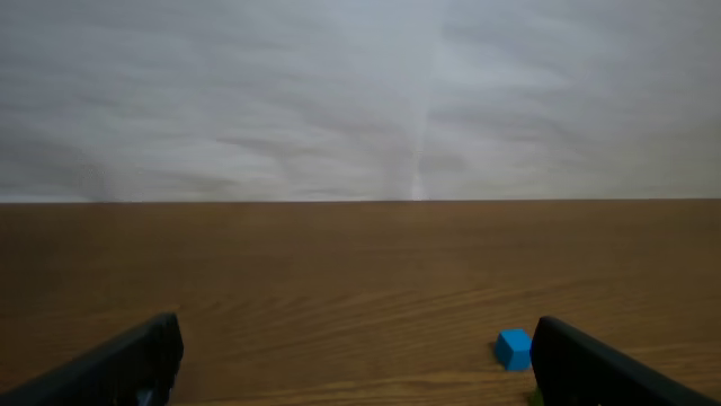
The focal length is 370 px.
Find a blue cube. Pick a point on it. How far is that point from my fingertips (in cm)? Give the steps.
Where the fingertips would meet: pixel (353, 339), depth: about 9.6 cm
Blue cube: pixel (514, 340), depth: about 35.7 cm
Forward = object depth - fingertip depth = 35.7 - 9.6 = 26.1 cm
Right of the fingertips: about 15.9 cm
Down from the fingertips: about 9.8 cm
Straight-line distance = sqrt(forward^2 + right^2 + down^2) = sqrt(26.1^2 + 15.9^2 + 9.8^2) = 32.1 cm
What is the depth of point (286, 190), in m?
0.654
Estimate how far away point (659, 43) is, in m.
0.661
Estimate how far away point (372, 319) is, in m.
0.405
